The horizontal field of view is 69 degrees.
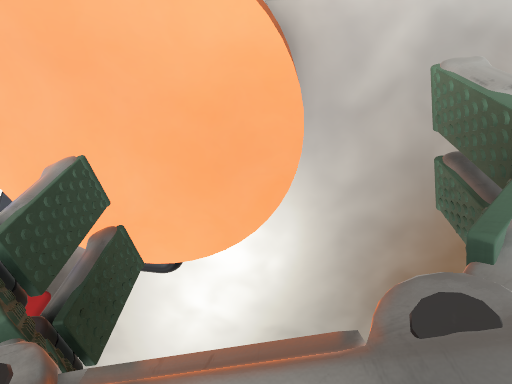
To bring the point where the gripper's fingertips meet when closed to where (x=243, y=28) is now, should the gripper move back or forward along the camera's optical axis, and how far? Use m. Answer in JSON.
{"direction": "forward", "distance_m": 0.090}

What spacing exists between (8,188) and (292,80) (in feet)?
0.741

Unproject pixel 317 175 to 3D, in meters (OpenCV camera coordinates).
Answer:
(0.067, -0.018, 0.408)

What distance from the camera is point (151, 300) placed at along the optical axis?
515mm

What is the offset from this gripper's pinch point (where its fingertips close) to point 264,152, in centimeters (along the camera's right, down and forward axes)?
(0.3, -2.4, 13.0)

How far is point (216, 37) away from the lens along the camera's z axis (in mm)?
222

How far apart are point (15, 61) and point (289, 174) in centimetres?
19.1

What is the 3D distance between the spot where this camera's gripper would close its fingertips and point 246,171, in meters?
0.139

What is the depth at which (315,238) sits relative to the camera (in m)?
0.451

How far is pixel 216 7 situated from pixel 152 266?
0.228m

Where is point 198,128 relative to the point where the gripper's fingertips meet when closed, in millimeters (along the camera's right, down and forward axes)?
(-42, -39, 123)

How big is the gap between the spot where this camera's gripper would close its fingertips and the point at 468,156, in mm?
62

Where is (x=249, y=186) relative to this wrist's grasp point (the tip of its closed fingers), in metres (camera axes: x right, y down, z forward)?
(-0.008, 0.000, 0.145)

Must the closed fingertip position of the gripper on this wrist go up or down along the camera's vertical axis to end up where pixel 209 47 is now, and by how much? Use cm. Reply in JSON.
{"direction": "up", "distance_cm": 8.4}

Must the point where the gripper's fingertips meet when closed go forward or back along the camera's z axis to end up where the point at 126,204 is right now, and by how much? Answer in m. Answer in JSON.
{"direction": "forward", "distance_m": 0.156}

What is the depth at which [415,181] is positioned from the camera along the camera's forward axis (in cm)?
40.7

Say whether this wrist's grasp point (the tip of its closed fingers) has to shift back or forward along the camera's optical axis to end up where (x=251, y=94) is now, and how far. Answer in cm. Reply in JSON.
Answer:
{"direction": "forward", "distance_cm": 11.0}

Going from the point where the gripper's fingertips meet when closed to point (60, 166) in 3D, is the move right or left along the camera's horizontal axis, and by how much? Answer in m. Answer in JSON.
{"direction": "left", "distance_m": 0.065}

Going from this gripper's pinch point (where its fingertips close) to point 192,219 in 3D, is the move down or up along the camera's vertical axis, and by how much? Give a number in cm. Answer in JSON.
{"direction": "down", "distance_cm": 2.5}

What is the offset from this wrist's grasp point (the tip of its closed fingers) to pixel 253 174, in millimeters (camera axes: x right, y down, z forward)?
(-5, -9, 139)
